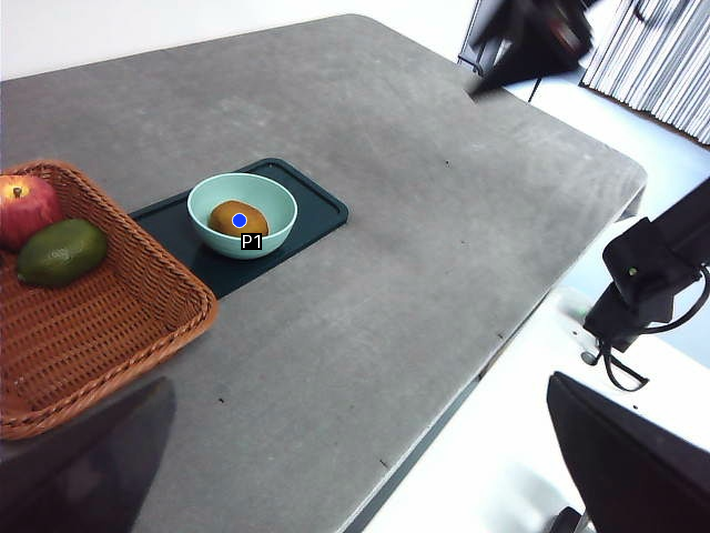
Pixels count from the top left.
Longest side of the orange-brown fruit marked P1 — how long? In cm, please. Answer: 6.8 cm
